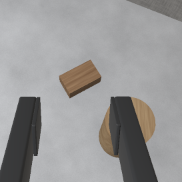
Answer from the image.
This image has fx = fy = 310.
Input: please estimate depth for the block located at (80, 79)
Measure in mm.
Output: The camera sees the block located at (80, 79) at a depth of 313 mm.
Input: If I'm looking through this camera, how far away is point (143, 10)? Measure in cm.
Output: In camera coordinates, point (143, 10) has a depth of 36.2 cm.
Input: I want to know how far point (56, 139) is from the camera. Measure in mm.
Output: Along the camera's viewing axis, point (56, 139) is 308 mm out.
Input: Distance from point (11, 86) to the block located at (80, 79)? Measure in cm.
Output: The direct distance between the block located at (80, 79) and point (11, 86) works out to 7.4 cm.
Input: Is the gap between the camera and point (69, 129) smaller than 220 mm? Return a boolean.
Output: False
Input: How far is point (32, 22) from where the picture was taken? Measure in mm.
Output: Point (32, 22) appears at a camera distance of 348 mm.
